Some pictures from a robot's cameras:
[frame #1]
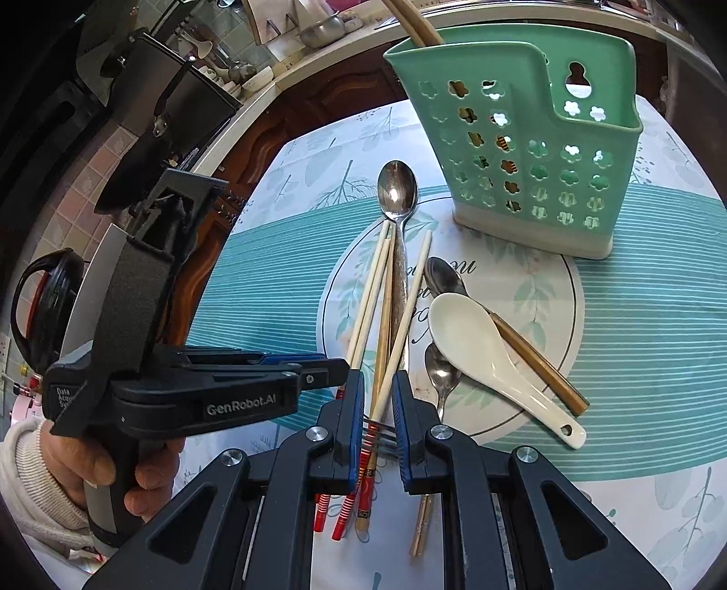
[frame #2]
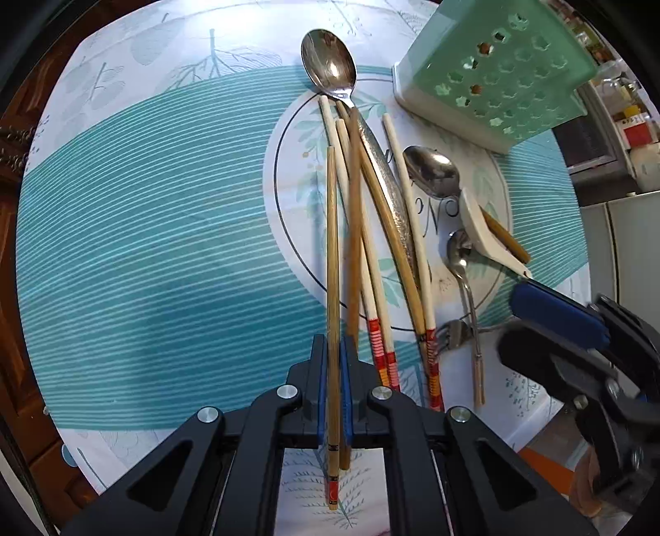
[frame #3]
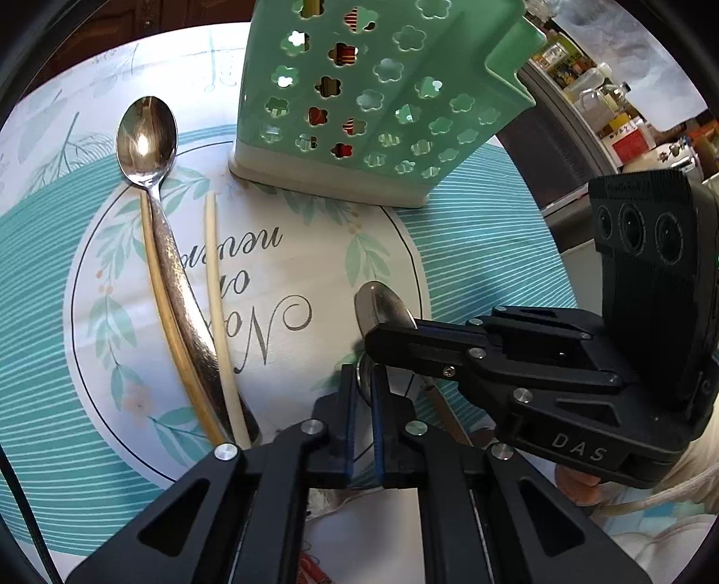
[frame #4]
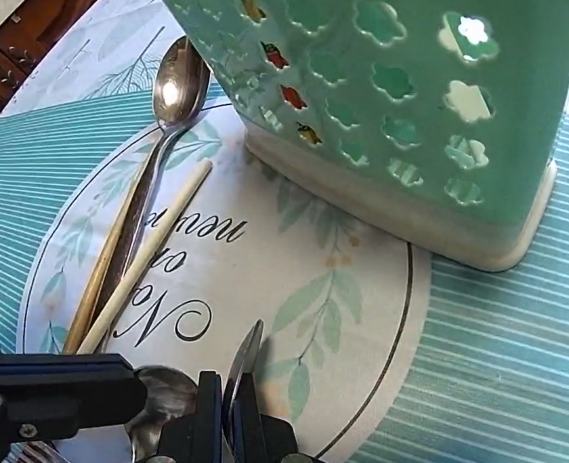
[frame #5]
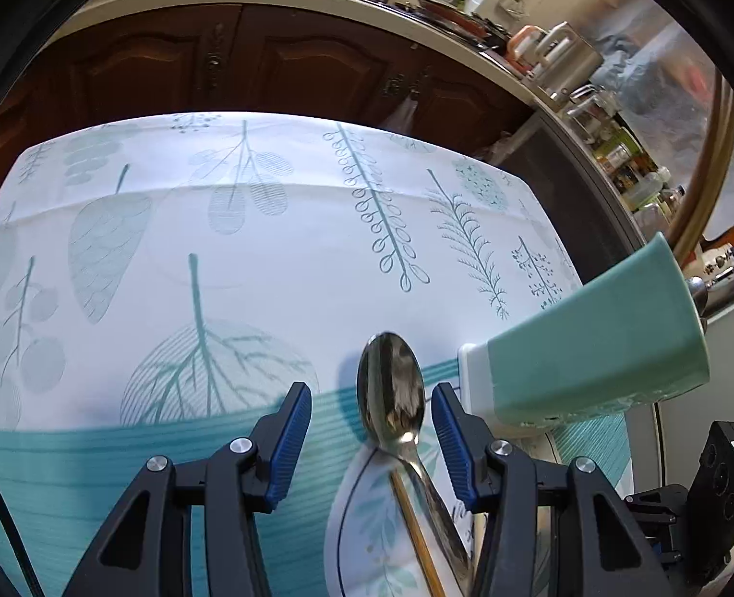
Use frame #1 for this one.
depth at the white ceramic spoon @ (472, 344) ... 16.7 cm
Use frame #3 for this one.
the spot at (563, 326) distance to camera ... 11.1 cm
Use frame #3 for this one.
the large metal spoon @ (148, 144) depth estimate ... 10.2 cm
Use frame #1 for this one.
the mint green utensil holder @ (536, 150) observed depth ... 11.4 cm
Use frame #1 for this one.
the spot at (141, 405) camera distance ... 7.0 cm
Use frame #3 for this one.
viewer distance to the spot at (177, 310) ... 10.0 cm
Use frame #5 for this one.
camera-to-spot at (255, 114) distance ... 18.3 cm
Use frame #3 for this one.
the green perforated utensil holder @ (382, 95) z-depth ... 8.4 cm
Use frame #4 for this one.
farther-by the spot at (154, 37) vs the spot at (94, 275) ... 14.0 cm
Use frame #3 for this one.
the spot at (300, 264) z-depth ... 12.9 cm
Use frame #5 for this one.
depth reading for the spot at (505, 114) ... 65.4 cm
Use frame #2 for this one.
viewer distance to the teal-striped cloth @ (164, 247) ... 13.4 cm
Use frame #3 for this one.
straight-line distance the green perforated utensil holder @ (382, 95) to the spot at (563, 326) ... 13.3 cm
